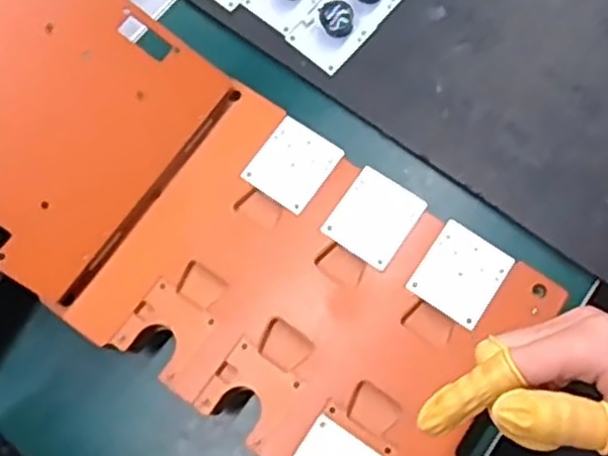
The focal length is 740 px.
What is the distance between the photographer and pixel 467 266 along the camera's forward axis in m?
0.417

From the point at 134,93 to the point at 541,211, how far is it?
25.4cm

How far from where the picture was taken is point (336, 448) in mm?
404

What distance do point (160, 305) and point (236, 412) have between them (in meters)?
0.078

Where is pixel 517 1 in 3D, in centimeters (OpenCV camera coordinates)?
(14.9, -15.8, 48.6)

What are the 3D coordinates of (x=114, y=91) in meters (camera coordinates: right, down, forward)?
(-0.107, -0.081, 0.442)

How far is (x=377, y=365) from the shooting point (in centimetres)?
41.4

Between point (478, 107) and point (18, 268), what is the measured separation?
28.6 centimetres

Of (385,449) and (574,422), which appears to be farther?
(385,449)

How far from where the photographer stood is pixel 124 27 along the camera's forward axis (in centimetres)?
43.9

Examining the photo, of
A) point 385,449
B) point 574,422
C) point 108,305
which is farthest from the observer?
point 108,305

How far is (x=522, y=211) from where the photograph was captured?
444mm

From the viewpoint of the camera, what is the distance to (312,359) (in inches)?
16.54

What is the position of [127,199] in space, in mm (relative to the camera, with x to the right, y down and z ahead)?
(-99, -18, 447)

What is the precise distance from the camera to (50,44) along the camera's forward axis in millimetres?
432

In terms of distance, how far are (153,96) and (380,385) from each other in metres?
0.212

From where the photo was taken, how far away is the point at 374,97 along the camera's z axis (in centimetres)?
48.2

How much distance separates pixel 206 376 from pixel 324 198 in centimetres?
11.7

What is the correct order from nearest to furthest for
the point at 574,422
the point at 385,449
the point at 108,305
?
the point at 574,422 < the point at 385,449 < the point at 108,305

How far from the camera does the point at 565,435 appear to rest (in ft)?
0.967

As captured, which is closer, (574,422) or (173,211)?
(574,422)

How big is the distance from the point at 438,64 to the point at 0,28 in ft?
0.859

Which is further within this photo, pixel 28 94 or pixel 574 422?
pixel 28 94
